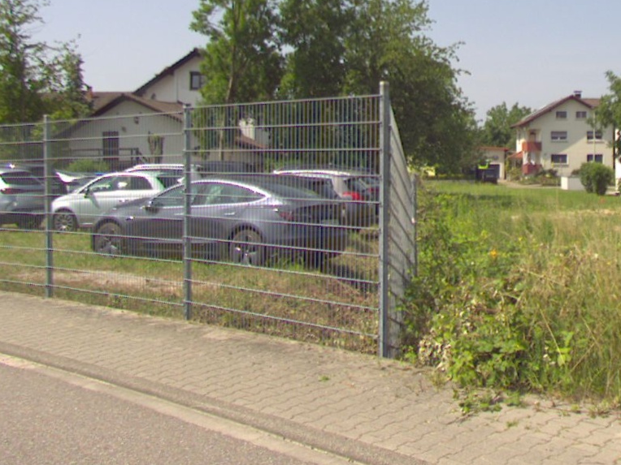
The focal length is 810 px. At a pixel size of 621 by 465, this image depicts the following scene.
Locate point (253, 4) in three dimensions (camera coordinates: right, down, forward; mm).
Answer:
(-3056, -12234, 44733)

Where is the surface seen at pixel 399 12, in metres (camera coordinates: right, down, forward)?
(5.41, -13.05, 48.30)

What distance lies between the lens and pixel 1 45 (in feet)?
151

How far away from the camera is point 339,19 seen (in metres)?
44.4

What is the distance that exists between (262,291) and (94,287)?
2.33 m

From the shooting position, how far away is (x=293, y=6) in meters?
43.4

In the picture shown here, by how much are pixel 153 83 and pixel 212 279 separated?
52658 mm

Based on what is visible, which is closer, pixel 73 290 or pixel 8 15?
pixel 73 290

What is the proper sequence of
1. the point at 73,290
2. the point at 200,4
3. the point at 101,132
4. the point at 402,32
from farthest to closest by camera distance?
the point at 101,132 → the point at 402,32 → the point at 200,4 → the point at 73,290

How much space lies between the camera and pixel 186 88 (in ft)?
206

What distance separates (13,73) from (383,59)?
20.1 m

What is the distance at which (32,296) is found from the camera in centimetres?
1004

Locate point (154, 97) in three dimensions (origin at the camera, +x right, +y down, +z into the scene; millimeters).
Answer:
(-11572, -9999, 62959)

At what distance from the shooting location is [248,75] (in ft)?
147

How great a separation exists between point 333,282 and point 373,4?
36.7 meters

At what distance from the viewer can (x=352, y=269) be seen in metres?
14.2

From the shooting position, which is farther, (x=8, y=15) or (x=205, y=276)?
(x=8, y=15)

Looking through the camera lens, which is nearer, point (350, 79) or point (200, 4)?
point (200, 4)

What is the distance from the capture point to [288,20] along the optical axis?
4384 centimetres

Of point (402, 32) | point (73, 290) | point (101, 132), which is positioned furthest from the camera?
point (101, 132)

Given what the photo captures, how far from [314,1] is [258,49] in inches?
201

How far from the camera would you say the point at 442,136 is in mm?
44426

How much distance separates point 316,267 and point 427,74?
3529 cm
